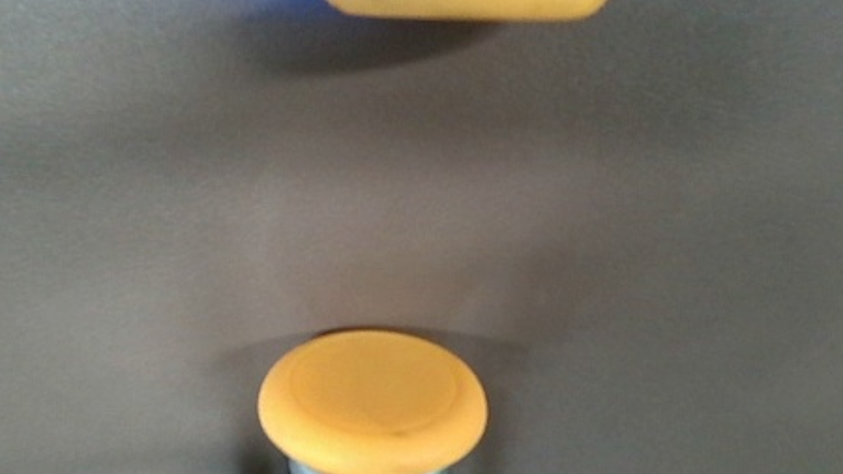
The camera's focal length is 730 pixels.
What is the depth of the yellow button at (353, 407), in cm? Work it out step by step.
Real span ≈ 3.8 cm
Edge pixels: (259, 407), (486, 407)
Span in the image = 486 - 259 = 227 px
Distance = focal length * real span / span in the image = 730 * 3.8 / 227 = 12.2 cm
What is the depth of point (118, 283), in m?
0.132
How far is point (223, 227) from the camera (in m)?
0.128
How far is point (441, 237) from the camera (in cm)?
13.2
